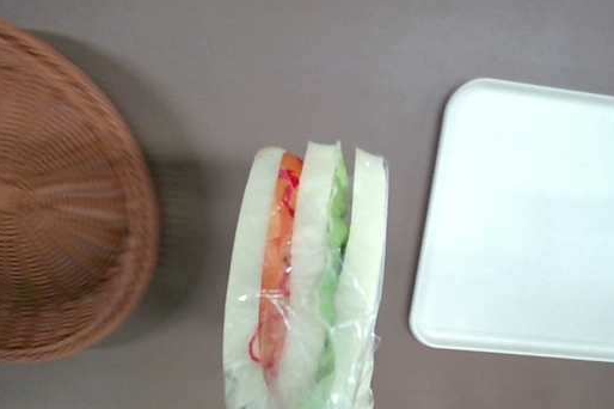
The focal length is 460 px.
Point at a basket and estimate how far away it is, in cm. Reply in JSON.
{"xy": [50, 193], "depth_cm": 41.2}
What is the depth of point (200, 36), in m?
0.390
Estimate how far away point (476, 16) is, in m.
0.393
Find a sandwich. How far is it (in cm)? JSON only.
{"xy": [306, 307], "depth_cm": 12.6}
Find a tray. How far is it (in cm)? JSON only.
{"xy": [588, 225], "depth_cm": 45.9}
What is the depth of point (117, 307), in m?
0.409
